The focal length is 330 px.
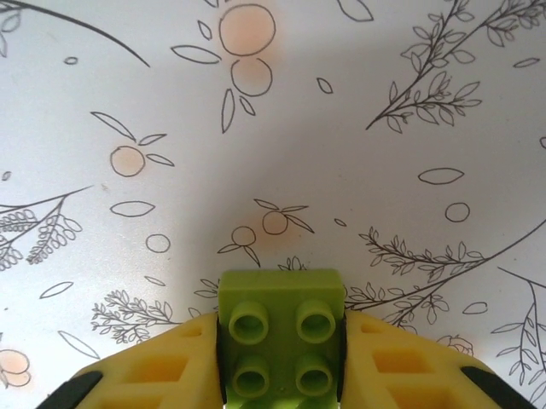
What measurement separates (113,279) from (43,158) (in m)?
0.036

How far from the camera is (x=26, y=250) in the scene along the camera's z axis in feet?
0.292

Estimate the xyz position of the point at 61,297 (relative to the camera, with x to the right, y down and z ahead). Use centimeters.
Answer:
(-6.0, 2.6, 9.3)

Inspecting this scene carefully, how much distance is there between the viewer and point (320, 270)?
0.294 ft

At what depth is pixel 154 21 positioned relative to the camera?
0.074m

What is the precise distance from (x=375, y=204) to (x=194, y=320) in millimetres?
55

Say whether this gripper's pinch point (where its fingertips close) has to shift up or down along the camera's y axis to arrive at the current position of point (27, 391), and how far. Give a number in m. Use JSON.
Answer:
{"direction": "down", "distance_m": 0.022}

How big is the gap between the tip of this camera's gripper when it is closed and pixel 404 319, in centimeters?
3.6

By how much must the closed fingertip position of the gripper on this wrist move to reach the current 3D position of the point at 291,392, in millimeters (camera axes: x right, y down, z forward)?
(3, 14, -7)

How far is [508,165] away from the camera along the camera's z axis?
0.083m

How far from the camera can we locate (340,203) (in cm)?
8.6

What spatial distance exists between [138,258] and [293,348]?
0.155 feet

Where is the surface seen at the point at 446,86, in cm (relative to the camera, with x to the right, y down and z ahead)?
(4.0, -2.8, 7.8)

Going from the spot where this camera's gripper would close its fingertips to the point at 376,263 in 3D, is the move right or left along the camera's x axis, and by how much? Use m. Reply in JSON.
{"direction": "right", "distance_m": 0.026}

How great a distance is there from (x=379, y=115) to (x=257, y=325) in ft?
0.194

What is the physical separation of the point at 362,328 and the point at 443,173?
44 millimetres

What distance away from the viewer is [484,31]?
75 millimetres

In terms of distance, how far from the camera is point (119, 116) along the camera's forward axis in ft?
0.261

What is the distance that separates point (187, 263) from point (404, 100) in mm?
69

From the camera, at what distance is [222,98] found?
79 millimetres

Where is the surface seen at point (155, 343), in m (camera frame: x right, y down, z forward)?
(-0.027, 0.031, 0.073)

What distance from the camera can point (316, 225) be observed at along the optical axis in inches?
3.43
